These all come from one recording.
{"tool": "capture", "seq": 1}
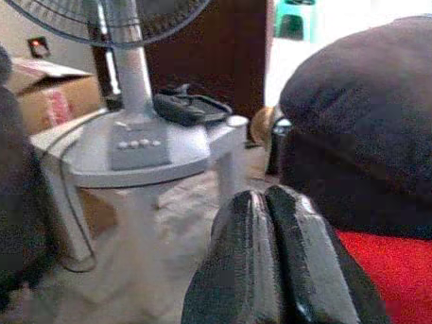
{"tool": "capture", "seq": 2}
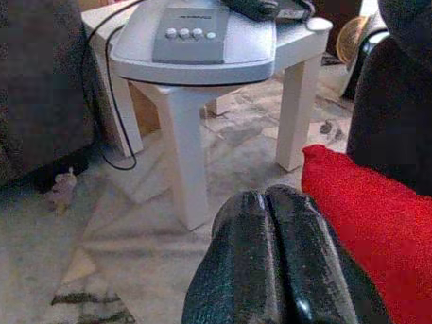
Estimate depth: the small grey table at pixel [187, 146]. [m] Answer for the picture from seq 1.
0.643
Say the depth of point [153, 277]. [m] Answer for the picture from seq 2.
0.703
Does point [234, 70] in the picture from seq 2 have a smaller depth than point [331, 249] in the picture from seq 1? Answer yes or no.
No.
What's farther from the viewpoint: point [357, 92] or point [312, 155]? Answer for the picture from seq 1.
point [312, 155]
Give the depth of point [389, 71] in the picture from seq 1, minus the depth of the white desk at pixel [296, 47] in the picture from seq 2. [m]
-0.231
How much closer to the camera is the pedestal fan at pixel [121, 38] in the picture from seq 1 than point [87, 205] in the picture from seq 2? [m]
0.283
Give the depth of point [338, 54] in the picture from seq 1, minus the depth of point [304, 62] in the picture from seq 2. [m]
-0.235
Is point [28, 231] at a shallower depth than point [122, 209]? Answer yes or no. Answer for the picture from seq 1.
No.
